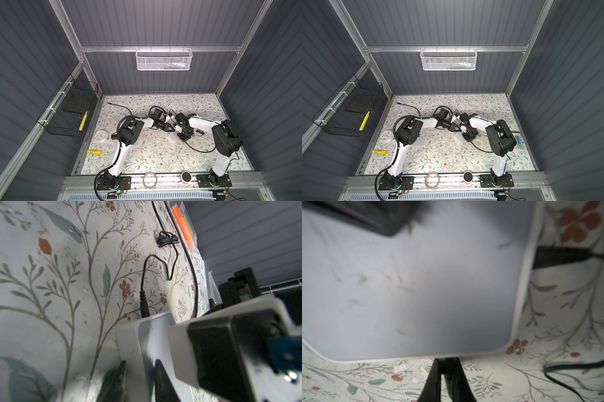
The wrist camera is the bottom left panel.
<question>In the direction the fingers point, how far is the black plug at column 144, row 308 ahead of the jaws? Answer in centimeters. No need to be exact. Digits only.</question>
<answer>5</answer>
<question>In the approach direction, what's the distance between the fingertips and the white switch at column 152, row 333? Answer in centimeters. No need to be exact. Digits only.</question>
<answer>2</answer>
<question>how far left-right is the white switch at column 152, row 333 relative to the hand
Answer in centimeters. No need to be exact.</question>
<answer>right 1</answer>
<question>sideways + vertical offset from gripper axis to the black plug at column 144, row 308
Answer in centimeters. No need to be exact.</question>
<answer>right 1; up 2</answer>
